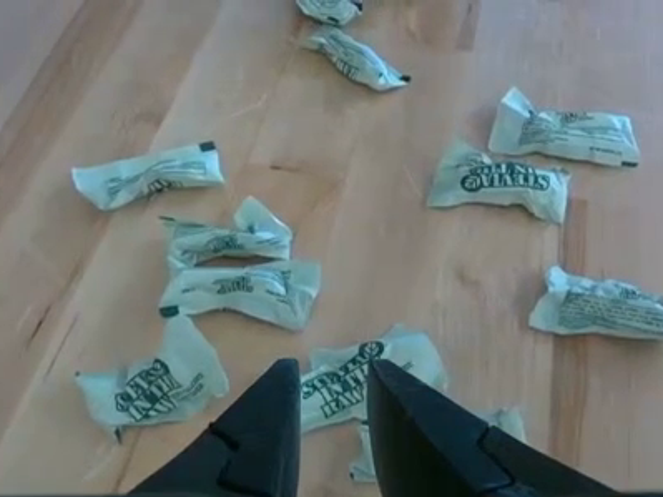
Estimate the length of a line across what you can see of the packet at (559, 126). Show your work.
Actual size ≈ 5.5 cm
Edge pixels: (496, 120), (633, 135)
Size in the image = sqrt((633 - 496)^2 + (135 - 120)^2) = 138 px
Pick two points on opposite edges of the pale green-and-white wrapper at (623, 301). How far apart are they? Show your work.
Actual size ≈ 1.8 cm
Edge pixels: (616, 334), (628, 284)
Size in the image = sqrt((628 - 616)^2 + (334 - 284)^2) = 51 px
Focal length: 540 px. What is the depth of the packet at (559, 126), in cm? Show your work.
Distance from the camera = focal length * actual size / size in the image = 540 * 5.5 / 138 = 21.5 cm
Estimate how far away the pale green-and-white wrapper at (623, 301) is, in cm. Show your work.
Distance from the camera = focal length * actual size / size in the image = 540 * 1.8 / 51 = 19.1 cm
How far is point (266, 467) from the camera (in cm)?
6.4
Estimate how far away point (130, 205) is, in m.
0.23
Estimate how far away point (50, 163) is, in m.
0.24
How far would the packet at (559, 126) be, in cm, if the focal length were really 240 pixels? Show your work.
Distance from the camera = focal length * actual size / size in the image = 240 * 5.5 / 138 = 9.6 cm
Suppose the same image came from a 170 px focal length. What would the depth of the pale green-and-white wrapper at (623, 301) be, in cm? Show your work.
Distance from the camera = focal length * actual size / size in the image = 170 * 1.8 / 51 = 6.0 cm
